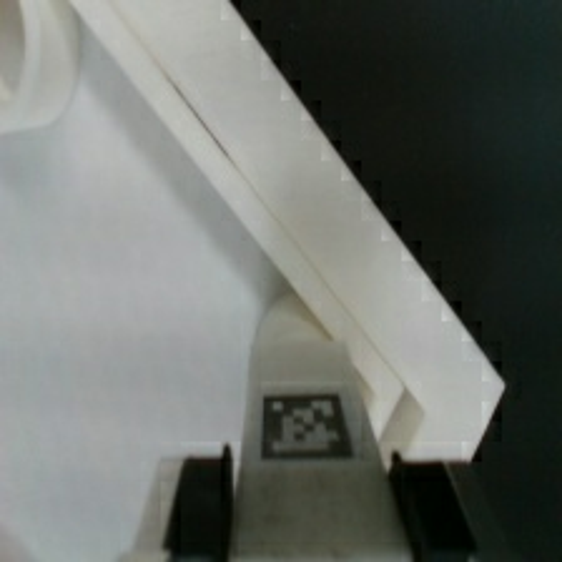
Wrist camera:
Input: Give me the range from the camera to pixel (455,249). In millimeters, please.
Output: about 158 mm
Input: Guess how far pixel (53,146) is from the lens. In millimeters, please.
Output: about 146 mm
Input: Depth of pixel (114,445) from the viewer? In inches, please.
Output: about 6.4 in
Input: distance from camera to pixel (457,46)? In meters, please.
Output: about 0.146 m
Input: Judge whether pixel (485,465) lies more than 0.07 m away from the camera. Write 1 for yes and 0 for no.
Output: 1
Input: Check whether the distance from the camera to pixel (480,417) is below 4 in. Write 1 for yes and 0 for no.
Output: 0
